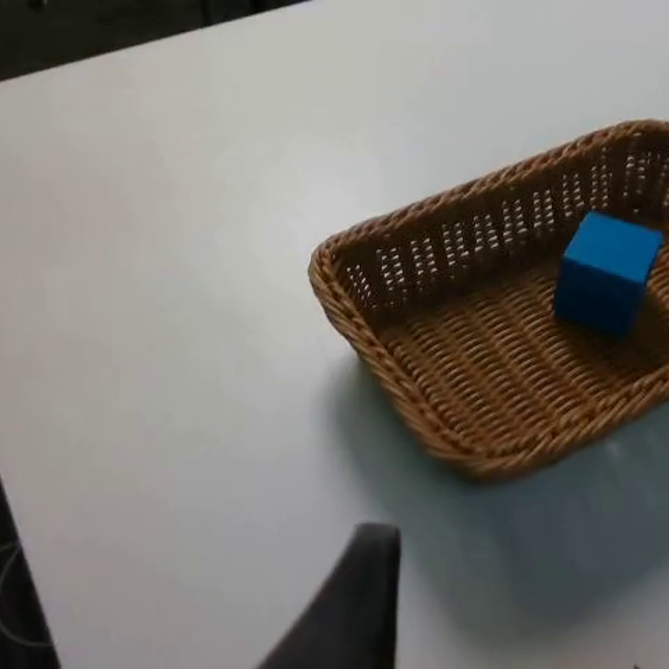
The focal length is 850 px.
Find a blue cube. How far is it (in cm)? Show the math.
Position in the image: (611, 254)
Opposite edges: (586, 326), (622, 220)
Span in the image = √((622 − 586)² + (326 − 220)²) = 112 px
Real span ≈ 7.0 cm
Distance from the camera = focal length × real span ÷ span in the image = 850 × 7.0 ÷ 112 = 53.1 cm
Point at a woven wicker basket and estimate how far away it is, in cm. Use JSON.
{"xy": [438, 289], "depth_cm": 57.1}
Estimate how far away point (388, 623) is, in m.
0.088
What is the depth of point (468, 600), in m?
0.447
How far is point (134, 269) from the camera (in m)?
0.592
